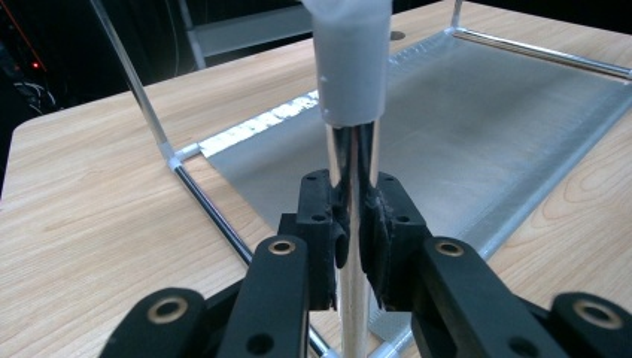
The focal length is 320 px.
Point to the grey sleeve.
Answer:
(351,60)

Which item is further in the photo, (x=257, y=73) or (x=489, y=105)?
(x=257, y=73)

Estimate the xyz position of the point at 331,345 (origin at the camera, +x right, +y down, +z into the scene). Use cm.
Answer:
(0.9, 9.4, 18.1)

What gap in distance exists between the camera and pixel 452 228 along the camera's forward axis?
0.237m

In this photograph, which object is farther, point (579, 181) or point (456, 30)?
point (456, 30)

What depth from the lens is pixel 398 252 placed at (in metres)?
0.077

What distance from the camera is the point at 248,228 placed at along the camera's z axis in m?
0.251

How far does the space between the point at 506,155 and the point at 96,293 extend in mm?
347

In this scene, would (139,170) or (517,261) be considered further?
(139,170)

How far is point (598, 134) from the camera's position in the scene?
1.010 feet

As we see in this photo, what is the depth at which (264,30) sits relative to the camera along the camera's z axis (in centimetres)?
164.7

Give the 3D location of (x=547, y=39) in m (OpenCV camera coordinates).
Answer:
(0.356, -0.213, 0.489)

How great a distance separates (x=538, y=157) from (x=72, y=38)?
1.828 m

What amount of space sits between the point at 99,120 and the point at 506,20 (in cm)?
66.0

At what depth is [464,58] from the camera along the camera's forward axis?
457 mm

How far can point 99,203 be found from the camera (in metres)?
0.284

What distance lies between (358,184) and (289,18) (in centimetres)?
180.4

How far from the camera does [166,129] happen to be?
0.370 m
